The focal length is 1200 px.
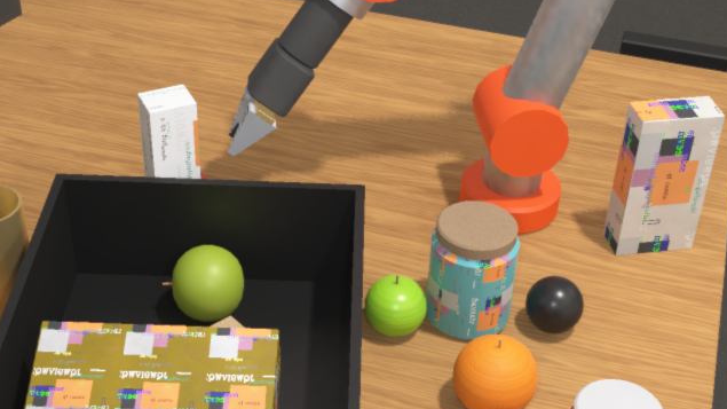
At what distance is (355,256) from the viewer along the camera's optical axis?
42.46 inches

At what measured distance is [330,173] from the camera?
139.3 centimetres

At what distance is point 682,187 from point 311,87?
1.693ft

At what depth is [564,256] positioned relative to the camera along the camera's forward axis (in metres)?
1.283

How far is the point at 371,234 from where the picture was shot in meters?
1.302

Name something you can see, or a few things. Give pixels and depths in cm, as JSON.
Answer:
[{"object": "jar", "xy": [472, 269], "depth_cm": 111.2}, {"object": "box", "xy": [662, 174], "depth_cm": 123.1}]

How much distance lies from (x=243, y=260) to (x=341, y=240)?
104 millimetres

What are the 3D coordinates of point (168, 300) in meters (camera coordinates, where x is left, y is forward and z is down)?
(0.194, 1.198, 0.096)

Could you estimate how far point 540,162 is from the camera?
126.5 cm

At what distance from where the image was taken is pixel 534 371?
1062 mm

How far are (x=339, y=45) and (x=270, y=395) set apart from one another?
2.510ft

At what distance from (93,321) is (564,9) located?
0.554m

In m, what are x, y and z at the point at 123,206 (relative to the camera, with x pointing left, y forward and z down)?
(0.235, 1.177, 0.002)

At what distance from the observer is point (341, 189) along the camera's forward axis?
3.809 ft

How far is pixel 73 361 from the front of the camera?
987 millimetres
